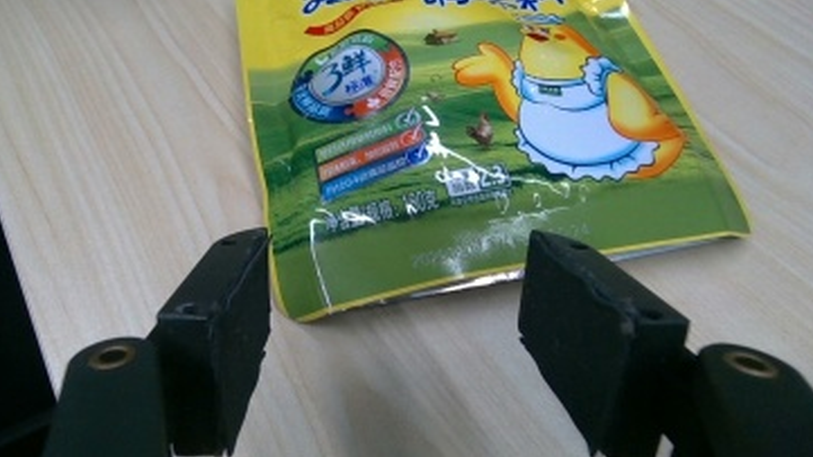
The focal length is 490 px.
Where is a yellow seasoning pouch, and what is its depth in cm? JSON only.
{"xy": [469, 115], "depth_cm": 15.2}
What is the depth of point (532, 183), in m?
0.141
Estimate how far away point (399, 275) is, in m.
0.134
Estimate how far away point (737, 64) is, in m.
0.191
